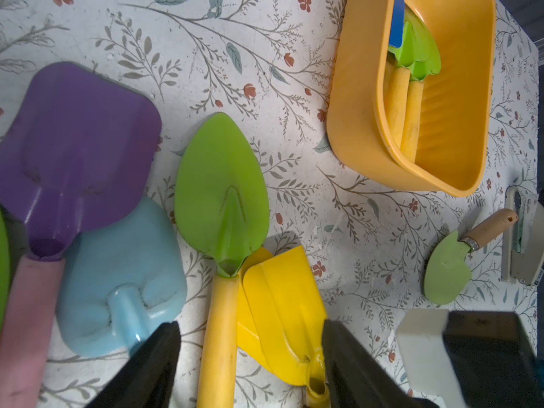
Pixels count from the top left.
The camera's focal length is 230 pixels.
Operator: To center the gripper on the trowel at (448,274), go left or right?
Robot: right
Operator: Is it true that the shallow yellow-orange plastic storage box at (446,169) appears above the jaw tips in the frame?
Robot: yes
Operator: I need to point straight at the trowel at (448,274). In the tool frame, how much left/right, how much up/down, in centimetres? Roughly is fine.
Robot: 26 cm right; 12 cm down
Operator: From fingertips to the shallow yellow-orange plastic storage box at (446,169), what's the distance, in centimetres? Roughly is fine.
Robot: roughly 28 cm
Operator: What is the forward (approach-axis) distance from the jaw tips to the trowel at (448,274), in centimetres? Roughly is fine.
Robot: roughly 16 cm
